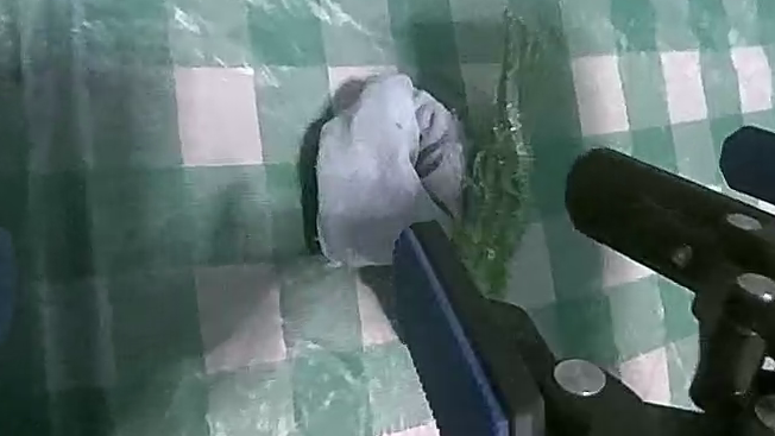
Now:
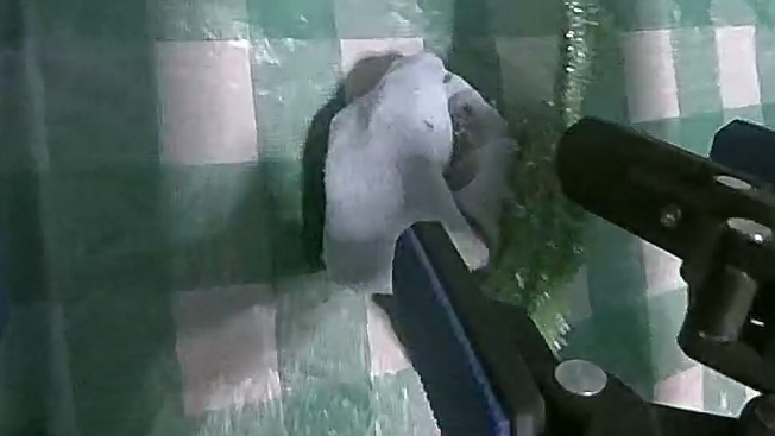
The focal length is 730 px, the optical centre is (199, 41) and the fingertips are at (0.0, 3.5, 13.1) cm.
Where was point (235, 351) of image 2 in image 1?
[247, 319]
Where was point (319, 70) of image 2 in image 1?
[310, 92]
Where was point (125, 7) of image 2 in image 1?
[152, 40]
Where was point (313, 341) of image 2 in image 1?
[312, 313]
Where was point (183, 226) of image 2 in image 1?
[202, 216]
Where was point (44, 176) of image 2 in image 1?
[90, 177]
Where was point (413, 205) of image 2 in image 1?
[391, 192]
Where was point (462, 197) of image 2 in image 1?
[429, 182]
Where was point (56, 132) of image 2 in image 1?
[99, 141]
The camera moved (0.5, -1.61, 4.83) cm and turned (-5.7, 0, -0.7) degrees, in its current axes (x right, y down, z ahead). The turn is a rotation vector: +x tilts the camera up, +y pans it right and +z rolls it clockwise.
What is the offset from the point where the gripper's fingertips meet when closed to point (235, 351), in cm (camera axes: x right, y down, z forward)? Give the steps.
Same point in image 1: (247, 319)
Lens distortion: significant, but it mostly cancels in the depth
With the camera's turn undone = (247, 319) rotated by (5.7, 0, 0.7) degrees = (243, 239)
Shift in y = 239 − 351 = -112 px
Pixels from centre = 239 − 41 = 198 px
Depth = (focal length × move down − pixels from centre × move ahead) / shift = (730 × (-1.61) − 198 × 4.83) / (-112) = (-1175.3 − 956.34) / (-112) = -2131.64 / (-112) = 19.0 cm
Right of the camera ≈ 1.0 cm
Down from the camera ≈ 8.7 cm
From the fingertips = (right, down, depth) − fingertips = (1.0, 8.7, 19.0) − (0.0, 3.5, 13.1) = (1.0, 5.2, 5.9) cm
Would closing now pinch that exact spot? no
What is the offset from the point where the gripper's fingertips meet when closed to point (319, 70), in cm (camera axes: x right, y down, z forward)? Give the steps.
Same point in image 1: (310, 92)
Lens distortion: small
With the camera's turn undone = (310, 92) rotated by (5.7, 0, 0.7) degrees = (310, 21)
Shift in y = 21 − 70 = -49 px
Pixels from centre = 21 − 41 = -20 px
Depth = (focal length × move down − pixels from centre × move ahead) / shift = (730 × (-1.61) − (-20) × 4.83) / (-49) = (-1175.3 − (-96.6)) / (-49) = -1078.7 / (-49) = 22.0 cm
Right of the camera = (x − centre x) × depth / focal length = (319 − 199) × 22.0 / 730 = 3.6 cm
Down from the camera = (y − centre y) × depth / focal length = (70 − 41) × 22.0 / 730 = 0.9 cm
From the fingertips = (right, down, depth) − fingertips = (3.6, 0.9, 22.0) − (0.0, 3.5, 13.1) = (3.6, -2.6, 8.9) cm
Would closing now pinch that exact spot? no
